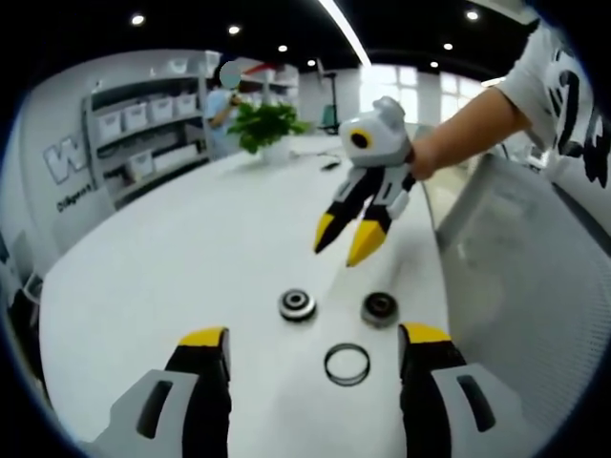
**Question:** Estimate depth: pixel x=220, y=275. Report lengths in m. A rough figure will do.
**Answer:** 0.28

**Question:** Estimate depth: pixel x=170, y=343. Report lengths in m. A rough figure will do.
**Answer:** 0.18

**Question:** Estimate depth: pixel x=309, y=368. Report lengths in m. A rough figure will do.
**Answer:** 0.16

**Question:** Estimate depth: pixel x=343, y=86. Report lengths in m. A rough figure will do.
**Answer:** 4.15

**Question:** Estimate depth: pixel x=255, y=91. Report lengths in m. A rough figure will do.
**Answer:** 2.91

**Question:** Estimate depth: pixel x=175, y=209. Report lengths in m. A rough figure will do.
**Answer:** 0.54

